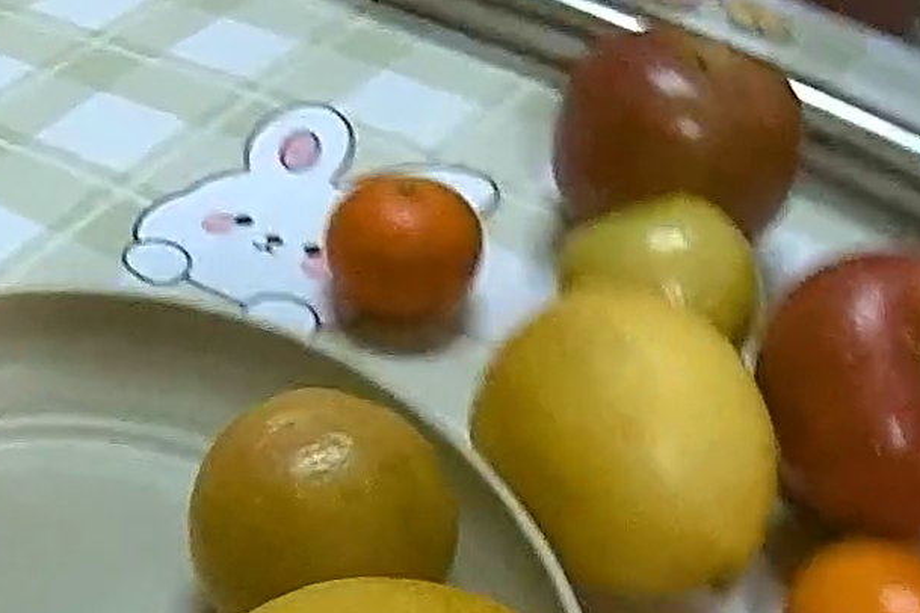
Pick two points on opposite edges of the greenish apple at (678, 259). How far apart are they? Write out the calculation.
Physical size ≈ 4.4 cm
Edges: (577, 225), (761, 288)
Size in the image = √((761 − 577)² + (288 − 225)²) = 194 px
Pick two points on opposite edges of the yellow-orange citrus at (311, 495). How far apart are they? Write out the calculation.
Physical size ≈ 4.4 cm
Edges: (188, 520), (444, 469)
Size in the image = √((444 − 188)² + (520 − 469)²) = 261 px
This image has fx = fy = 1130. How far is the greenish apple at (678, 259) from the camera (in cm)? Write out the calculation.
Depth = focal length × physical size ÷ size in the image = 1130 × 4.4 ÷ 194 = 25.6 cm
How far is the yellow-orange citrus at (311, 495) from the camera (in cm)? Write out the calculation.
Depth = focal length × physical size ÷ size in the image = 1130 × 4.4 ÷ 261 = 19.0 cm
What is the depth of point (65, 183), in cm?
30.4
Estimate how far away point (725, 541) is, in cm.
19.8
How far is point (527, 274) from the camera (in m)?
0.293
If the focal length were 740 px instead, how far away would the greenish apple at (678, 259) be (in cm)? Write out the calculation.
Depth = focal length × physical size ÷ size in the image = 740 × 4.4 ÷ 194 = 16.8 cm
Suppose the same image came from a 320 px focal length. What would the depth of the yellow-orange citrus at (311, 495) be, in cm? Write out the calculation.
Depth = focal length × physical size ÷ size in the image = 320 × 4.4 ÷ 261 = 5.4 cm
